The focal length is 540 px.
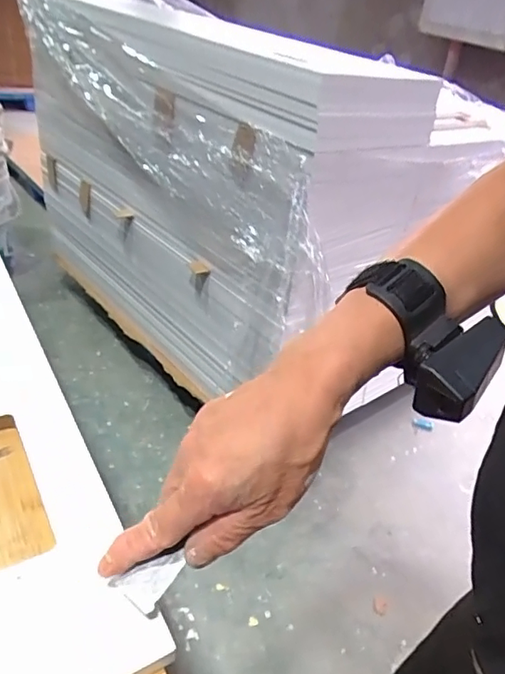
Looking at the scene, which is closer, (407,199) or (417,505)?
(407,199)

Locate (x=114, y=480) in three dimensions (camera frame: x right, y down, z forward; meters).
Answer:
(-0.322, 0.335, 1.263)

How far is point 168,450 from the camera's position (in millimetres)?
1400

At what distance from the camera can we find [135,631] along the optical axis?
0.909ft

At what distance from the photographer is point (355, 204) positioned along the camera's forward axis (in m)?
1.06

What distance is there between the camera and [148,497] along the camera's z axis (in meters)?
1.25

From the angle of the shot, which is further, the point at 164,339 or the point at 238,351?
the point at 164,339

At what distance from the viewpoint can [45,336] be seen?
174.3 centimetres

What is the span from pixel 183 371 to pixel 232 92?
703mm

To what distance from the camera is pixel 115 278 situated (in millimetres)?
1593

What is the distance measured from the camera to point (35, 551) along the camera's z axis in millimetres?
320

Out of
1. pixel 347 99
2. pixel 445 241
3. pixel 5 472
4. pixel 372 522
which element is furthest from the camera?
pixel 372 522

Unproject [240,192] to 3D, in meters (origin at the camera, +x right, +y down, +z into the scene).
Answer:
(-0.024, -0.284, 1.060)

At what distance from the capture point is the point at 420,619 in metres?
1.10

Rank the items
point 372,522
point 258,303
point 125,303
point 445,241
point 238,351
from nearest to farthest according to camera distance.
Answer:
point 445,241 → point 258,303 → point 238,351 → point 372,522 → point 125,303

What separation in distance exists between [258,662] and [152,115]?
114.9 cm

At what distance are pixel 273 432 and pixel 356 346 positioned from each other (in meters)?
0.06

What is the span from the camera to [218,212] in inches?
43.30

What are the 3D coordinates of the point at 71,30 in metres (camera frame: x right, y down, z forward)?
(-0.455, -0.772, 1.377)

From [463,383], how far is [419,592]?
1058 mm

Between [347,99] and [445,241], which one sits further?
[347,99]

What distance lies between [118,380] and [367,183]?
37.38 inches

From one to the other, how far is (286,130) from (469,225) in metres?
0.69
